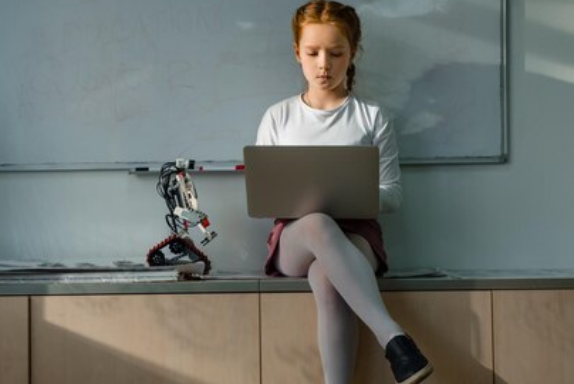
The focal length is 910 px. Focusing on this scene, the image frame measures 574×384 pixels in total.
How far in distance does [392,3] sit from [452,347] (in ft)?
3.46

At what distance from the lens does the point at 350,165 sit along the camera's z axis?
2.19 metres

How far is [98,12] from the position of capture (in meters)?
2.73

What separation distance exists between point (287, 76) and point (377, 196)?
2.20 feet

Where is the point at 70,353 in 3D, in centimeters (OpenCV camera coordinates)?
(-55, 41, 230)

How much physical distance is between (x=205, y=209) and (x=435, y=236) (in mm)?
698

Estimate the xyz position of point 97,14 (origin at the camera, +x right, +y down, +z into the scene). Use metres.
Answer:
(-0.57, -0.53, 2.73)

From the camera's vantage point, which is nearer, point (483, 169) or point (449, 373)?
point (449, 373)

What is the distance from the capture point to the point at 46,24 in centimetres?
273

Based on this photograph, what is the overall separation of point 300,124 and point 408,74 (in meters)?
0.40

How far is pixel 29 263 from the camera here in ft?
7.94

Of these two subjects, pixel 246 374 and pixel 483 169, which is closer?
pixel 246 374

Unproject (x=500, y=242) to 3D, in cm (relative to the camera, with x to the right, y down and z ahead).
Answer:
(64, 15, 279)

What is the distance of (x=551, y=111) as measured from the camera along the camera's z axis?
2.81m

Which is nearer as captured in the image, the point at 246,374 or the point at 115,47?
the point at 246,374

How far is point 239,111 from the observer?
9.01ft

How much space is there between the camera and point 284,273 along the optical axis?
8.07ft

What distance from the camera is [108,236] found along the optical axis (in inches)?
107

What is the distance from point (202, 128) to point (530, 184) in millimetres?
1003

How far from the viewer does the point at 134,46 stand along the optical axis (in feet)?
8.97

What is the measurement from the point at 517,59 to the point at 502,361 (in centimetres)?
96
